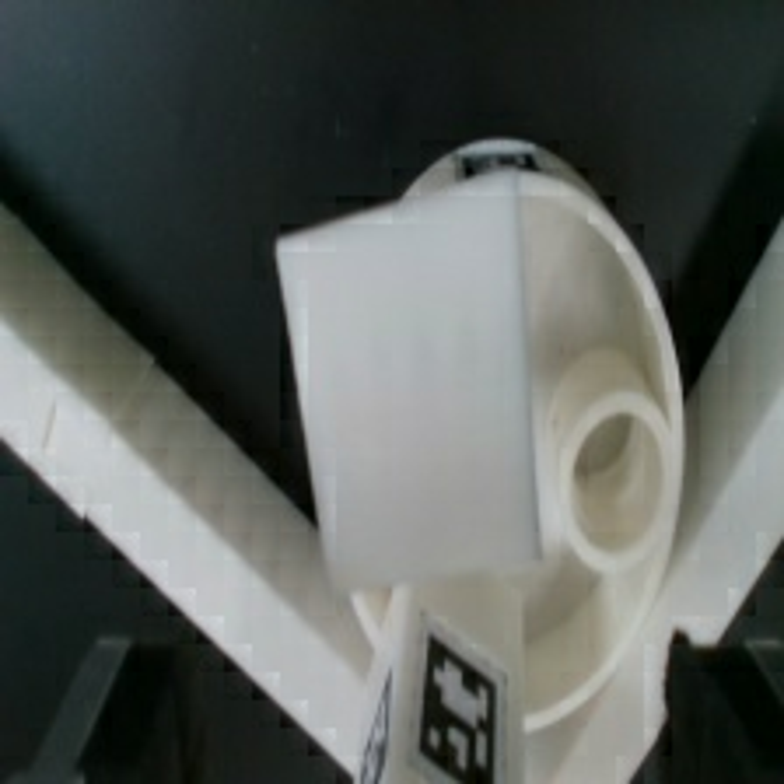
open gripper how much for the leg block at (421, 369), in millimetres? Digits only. 34
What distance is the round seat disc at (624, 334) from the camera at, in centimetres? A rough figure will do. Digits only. 16
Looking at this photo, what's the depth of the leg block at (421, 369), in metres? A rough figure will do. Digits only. 0.08
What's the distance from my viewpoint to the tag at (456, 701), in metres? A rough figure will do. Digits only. 0.14
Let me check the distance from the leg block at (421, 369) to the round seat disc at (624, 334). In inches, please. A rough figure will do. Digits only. 4
